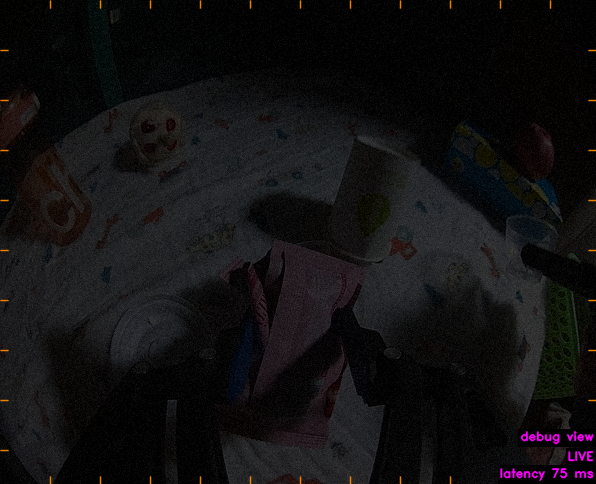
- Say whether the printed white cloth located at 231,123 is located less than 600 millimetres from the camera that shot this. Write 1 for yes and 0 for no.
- 1
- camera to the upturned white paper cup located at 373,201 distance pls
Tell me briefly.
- Looks like 150 millimetres.
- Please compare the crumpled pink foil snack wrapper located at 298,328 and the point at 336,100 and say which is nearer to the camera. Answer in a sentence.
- The crumpled pink foil snack wrapper located at 298,328 sits closer.
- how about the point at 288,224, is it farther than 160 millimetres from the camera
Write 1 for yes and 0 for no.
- 1
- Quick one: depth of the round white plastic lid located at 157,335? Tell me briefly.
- I'd say 150 millimetres.
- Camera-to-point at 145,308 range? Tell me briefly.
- I'd say 153 millimetres.
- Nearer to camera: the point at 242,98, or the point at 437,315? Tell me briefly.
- It looks like the point at 437,315 is nearer.
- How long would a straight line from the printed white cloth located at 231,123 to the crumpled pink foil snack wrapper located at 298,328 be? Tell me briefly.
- That's roughly 339 millimetres.
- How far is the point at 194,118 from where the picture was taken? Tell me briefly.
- Looks like 326 millimetres.
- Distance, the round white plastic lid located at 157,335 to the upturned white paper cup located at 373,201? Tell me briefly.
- Somewhere around 193 millimetres.
